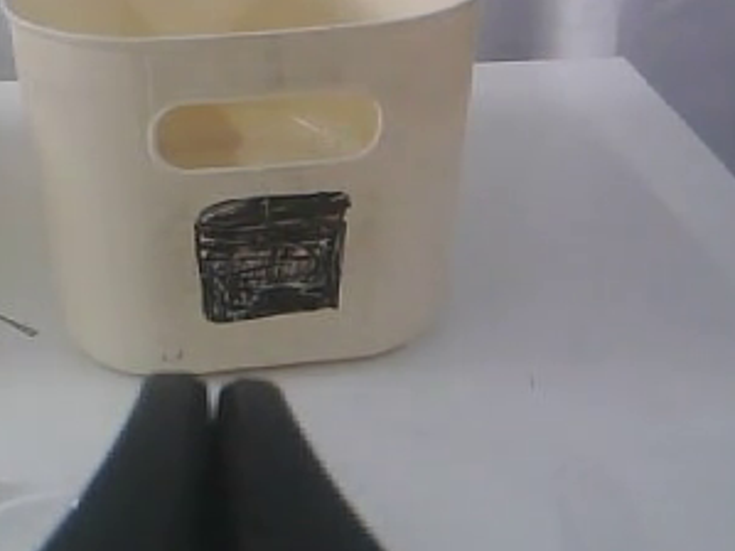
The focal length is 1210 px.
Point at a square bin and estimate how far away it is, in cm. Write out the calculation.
Location: (242, 84)
Endpoints: (32, 131), (467, 106)
Apparent size = sqrt((467 - 32)^2 + (131 - 106)^2) = 436 px
Real size: about 14.8 cm
Distance = focal length * real size / apparent size = 1210 * 14.8 / 436 = 41.1 cm
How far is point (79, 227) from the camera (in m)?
0.425
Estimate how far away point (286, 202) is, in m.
0.408
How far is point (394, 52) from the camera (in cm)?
38.5
